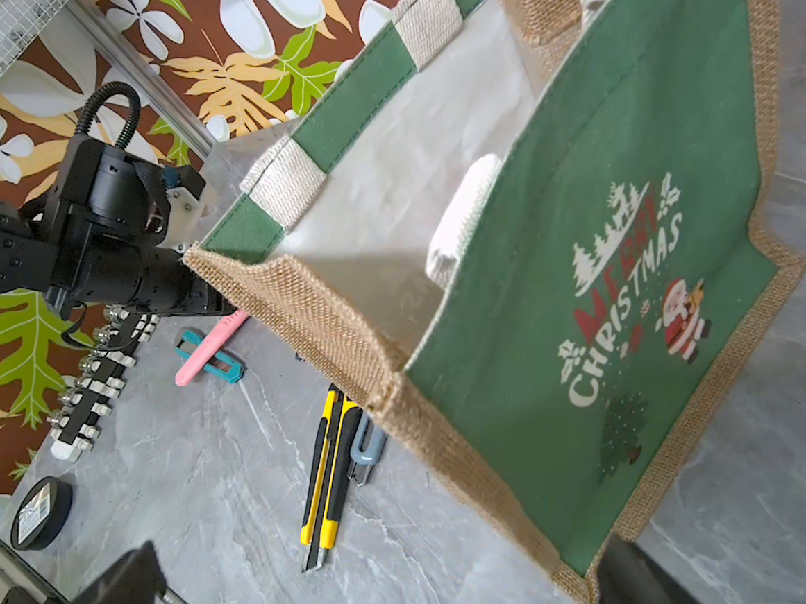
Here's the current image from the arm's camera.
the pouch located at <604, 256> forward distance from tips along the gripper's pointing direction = 12.9 centimetres
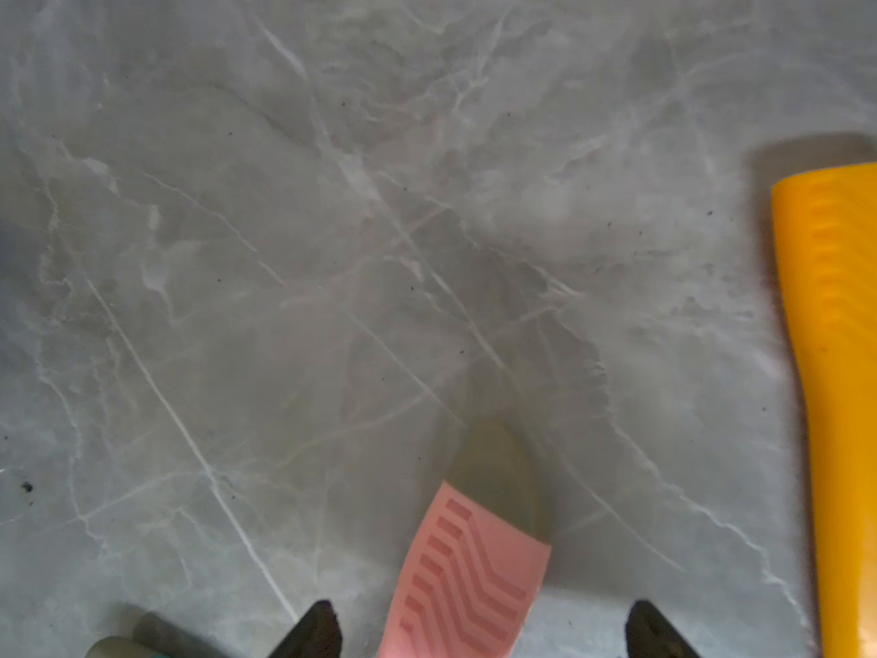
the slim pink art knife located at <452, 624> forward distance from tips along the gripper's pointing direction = 1.1 centimetres
